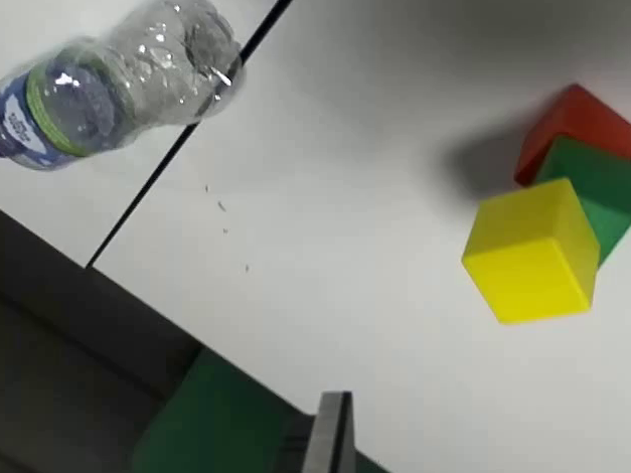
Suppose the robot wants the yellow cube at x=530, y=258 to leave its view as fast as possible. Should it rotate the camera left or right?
left
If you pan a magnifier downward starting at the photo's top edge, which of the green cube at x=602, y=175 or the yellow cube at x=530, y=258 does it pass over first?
the green cube
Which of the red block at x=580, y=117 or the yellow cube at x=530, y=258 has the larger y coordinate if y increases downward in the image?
the yellow cube
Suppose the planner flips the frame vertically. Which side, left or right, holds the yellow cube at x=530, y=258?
right
